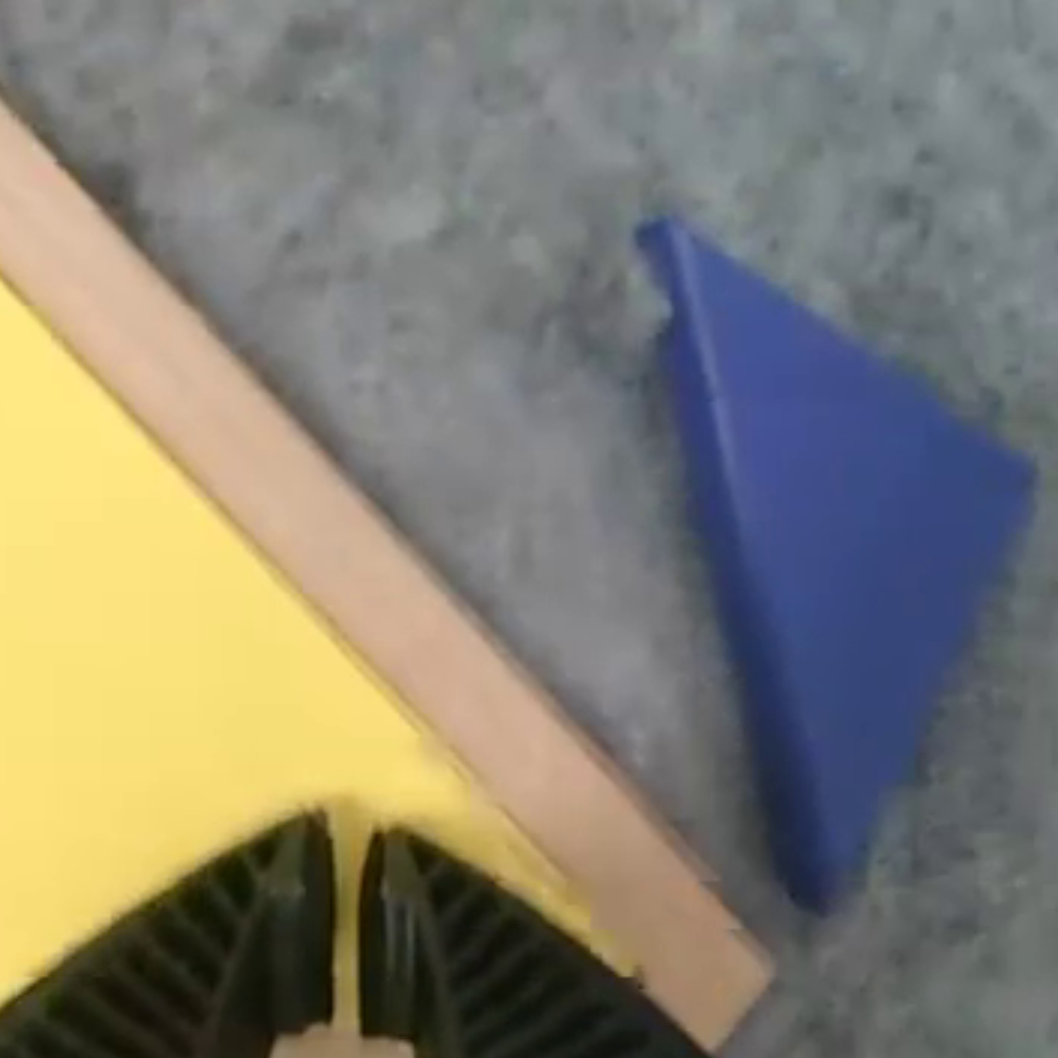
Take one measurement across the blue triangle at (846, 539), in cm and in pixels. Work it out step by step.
True size: about 3.3 cm
Edge pixels: (707, 574), (1030, 495)
Apparent size = sqrt((1030 - 707)^2 + (574 - 495)^2) = 333 px
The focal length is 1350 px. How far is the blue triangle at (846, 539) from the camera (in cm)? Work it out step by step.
Depth = focal length * true size / apparent size = 1350 * 3.3 / 333 = 13.4 cm
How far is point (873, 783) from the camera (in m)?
0.134
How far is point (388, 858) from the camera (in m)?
0.119
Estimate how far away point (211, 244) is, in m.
0.126
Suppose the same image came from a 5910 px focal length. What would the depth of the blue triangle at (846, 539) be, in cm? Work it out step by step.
Depth = focal length * true size / apparent size = 5910 * 3.3 / 333 = 58.6 cm
